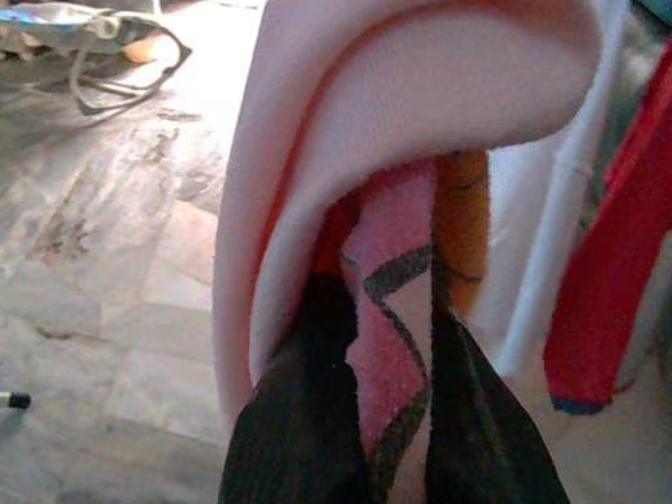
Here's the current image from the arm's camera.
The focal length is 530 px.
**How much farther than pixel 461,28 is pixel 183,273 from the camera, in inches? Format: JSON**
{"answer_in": 42.3}

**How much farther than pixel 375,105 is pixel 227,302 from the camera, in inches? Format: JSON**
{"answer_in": 0.8}

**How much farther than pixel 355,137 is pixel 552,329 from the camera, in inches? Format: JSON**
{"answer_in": 20.3}

